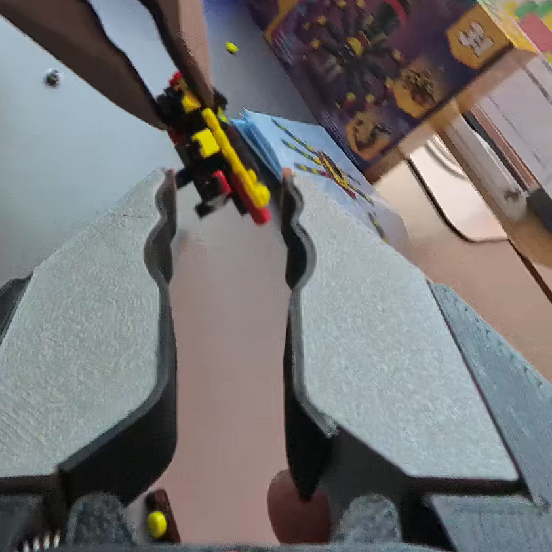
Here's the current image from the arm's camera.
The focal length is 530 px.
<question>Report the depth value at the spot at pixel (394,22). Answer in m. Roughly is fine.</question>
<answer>Approximately 0.36 metres.</answer>
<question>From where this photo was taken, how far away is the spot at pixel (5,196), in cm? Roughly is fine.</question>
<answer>Approximately 22 centimetres.</answer>
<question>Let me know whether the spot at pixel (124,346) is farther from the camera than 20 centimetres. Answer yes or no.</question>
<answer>No.</answer>
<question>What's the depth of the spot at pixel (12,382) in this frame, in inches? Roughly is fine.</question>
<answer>Approximately 3 inches.</answer>
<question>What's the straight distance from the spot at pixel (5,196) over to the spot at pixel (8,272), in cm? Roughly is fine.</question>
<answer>Approximately 4 centimetres.</answer>
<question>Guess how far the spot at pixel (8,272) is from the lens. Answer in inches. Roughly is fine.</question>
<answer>Approximately 8 inches.</answer>
